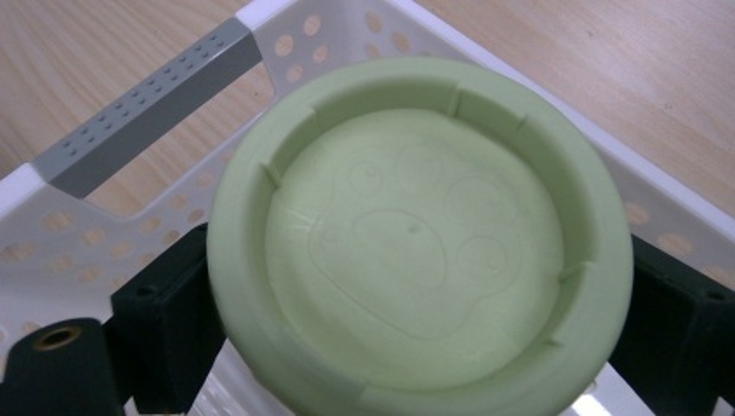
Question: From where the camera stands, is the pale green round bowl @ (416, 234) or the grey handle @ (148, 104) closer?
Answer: pale green round bowl

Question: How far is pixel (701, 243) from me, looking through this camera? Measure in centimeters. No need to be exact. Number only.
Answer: 11

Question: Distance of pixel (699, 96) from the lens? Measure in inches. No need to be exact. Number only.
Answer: 8

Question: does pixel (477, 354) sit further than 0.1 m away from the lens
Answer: no

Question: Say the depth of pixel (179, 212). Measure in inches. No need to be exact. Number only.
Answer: 6

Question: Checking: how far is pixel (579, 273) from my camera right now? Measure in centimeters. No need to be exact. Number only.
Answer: 6

